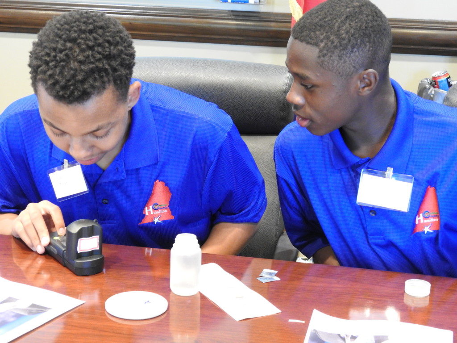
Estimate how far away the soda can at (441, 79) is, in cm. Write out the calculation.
Endpoints: (431, 80), (451, 80)
Actual size ≈ 7.4 cm
Size in the image = 451 - 431 = 20 px
Focal length ≈ 540 px
Depth = focal length · actual size / size in the image = 540 · 7.4 / 20 = 199.8 cm
